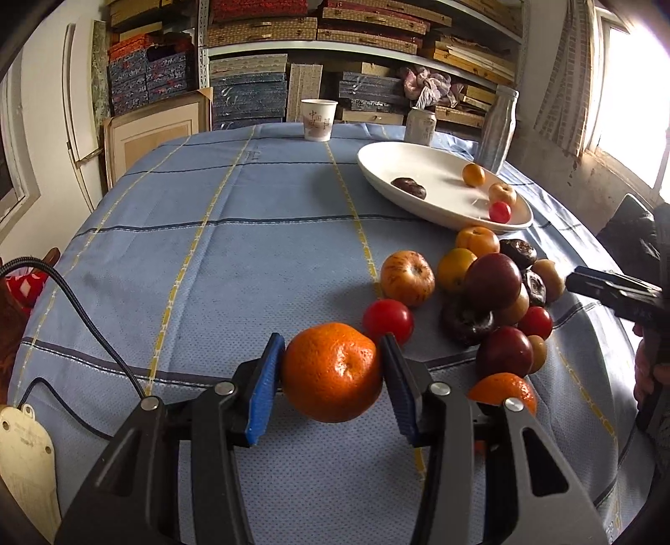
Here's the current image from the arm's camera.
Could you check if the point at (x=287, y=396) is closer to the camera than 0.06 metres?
no
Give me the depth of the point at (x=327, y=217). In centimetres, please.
25.9 centimetres
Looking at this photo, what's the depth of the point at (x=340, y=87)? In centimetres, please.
108.4 centimetres
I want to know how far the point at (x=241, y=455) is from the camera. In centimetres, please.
10.5 centimetres
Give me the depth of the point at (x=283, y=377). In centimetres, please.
10.1 centimetres
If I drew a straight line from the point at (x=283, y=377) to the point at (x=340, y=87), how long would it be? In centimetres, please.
142.2 centimetres
